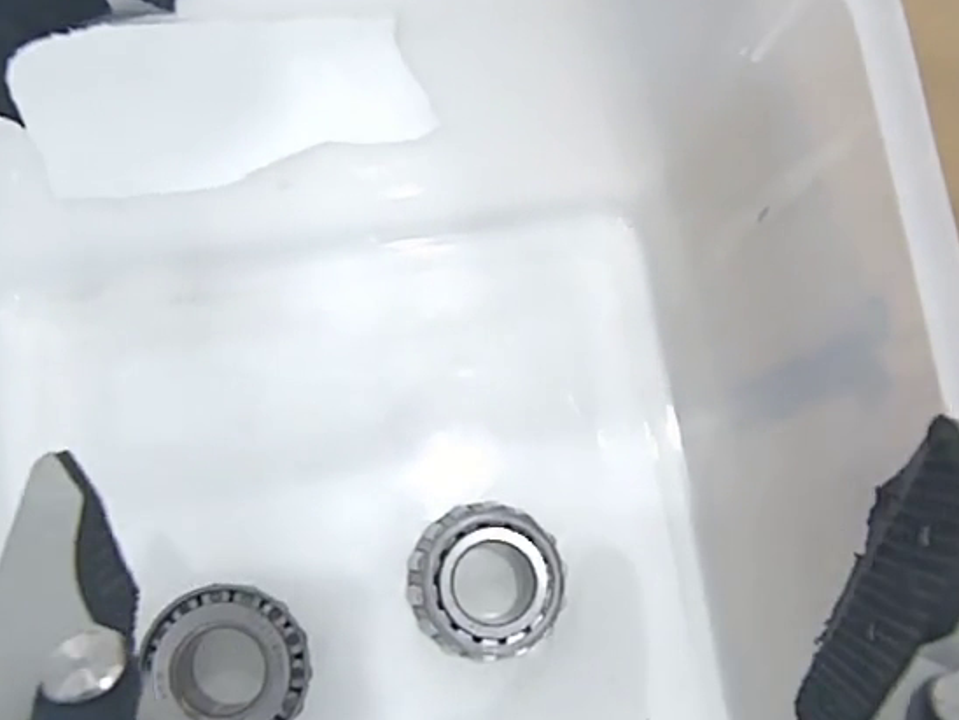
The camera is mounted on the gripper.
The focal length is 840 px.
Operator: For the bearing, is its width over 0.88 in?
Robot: Yes.
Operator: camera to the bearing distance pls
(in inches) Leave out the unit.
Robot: 8.0
